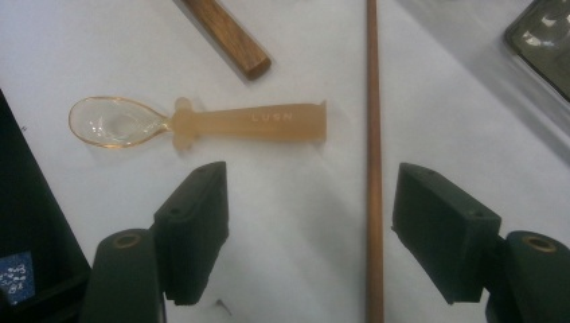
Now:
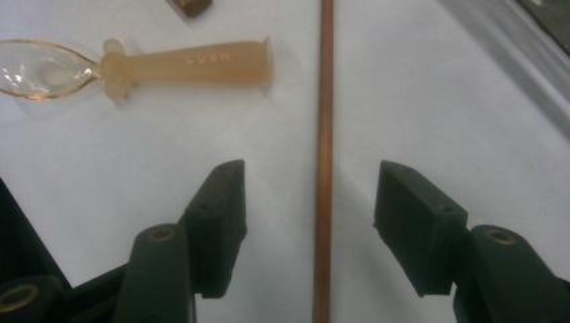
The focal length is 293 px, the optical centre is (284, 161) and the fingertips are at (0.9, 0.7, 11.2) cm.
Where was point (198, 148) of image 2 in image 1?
[253, 196]
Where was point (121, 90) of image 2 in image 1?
[186, 142]
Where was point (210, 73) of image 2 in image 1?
[268, 129]
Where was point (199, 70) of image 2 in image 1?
[258, 127]
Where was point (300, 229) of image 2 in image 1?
[352, 263]
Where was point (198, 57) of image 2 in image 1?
[262, 116]
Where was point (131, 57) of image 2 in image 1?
[198, 113]
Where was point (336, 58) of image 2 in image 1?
[382, 119]
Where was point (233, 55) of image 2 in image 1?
[294, 116]
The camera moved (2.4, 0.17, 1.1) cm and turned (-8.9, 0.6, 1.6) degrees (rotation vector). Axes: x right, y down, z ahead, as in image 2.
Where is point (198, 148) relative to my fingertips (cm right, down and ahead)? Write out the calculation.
Match in image 1: (253, 196)
Lens distortion: small
Without the rotation = (253, 196) rotated by (8.9, -0.6, -1.6) degrees = (250, 151)
Parallax in x = 250 - 198 = 52 px
Pixels from centre = 250 - 284 = -34 px
Depth = (focal length * move right - pixels from centre * move ahead) / parallax = (293 * 2.4 - (-34) * 1.1) / 52 = (703.2 - (-37.4)) / 52 = 740.6 / 52 = 14.2 cm
Right of the camera = (x - centre x) * depth / focal length = (198 - 284) * 14.2 / 293 = -4.2 cm
Down from the camera = (y - centre y) * depth / focal length = (148 - 161) * 14.2 / 293 = -0.6 cm
Offset = (right, down, depth) - fingertips = (-4.2, -0.6, 14.2) - (0.9, 0.7, 11.2) = (-5.1, -1.3, 3.0) cm
If I closed now, would that point be between the fingertips? no
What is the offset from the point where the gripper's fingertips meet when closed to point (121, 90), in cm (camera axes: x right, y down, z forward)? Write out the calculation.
Match in image 1: (186, 142)
Lens distortion: small
Without the rotation = (186, 142) rotated by (8.9, -0.6, -1.6) degrees = (179, 98)
Parallax in x = 179 - 121 = 58 px
Pixels from centre = 179 - 284 = -105 px
Depth = (focal length * move right - pixels from centre * move ahead) / parallax = (293 * 2.4 - (-105) * 1.1) / 58 = (703.2 - (-115.5)) / 58 = 818.7 / 58 = 14.1 cm
Right of the camera = (x - centre x) * depth / focal length = (121 - 284) * 14.1 / 293 = -7.8 cm
Down from the camera = (y - centre y) * depth / focal length = (90 - 161) * 14.1 / 293 = -3.4 cm
Offset = (right, down, depth) - fingertips = (-7.8, -3.4, 14.1) - (0.9, 0.7, 11.2) = (-8.7, -4.1, 2.9) cm
If I closed now, would that point be between the fingertips? no
